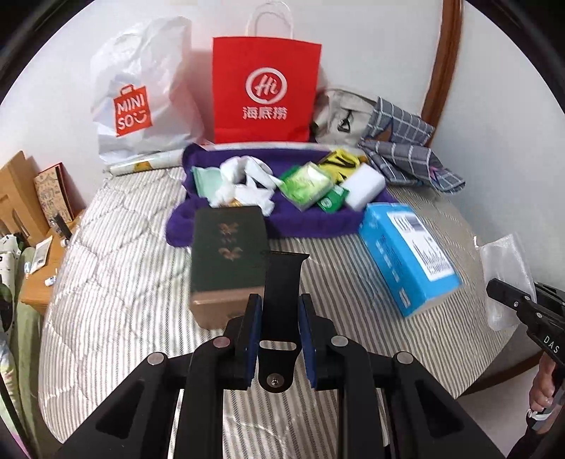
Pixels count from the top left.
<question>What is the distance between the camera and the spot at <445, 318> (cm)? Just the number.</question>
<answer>24</answer>
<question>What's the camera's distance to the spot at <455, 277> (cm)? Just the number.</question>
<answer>21</answer>
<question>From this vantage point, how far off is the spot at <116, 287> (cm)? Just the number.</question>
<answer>22</answer>
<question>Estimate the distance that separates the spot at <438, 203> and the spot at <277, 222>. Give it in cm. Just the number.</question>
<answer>46</answer>
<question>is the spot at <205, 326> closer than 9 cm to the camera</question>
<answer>no</answer>
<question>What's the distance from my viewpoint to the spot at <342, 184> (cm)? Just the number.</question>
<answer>34</answer>
